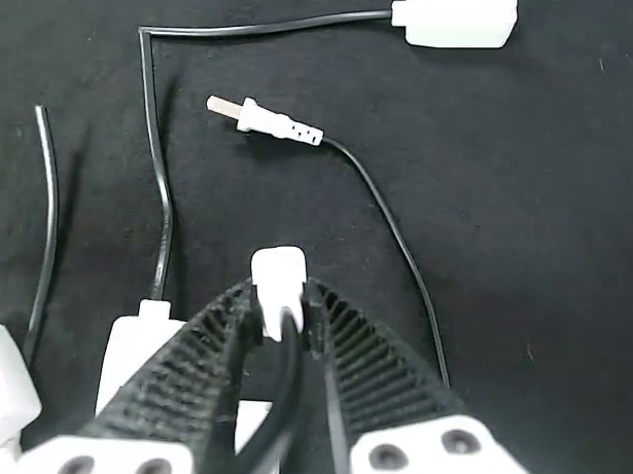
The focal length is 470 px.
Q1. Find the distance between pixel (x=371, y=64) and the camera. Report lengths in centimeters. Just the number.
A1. 23.0

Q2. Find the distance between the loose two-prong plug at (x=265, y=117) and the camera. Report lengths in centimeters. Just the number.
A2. 20.7

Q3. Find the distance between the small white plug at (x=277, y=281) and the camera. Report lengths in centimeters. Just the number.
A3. 13.2

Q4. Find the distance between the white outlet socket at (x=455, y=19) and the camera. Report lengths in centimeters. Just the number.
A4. 21.8

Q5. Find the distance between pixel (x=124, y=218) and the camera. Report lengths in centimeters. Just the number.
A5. 21.6

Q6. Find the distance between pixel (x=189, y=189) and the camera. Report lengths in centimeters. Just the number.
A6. 21.8

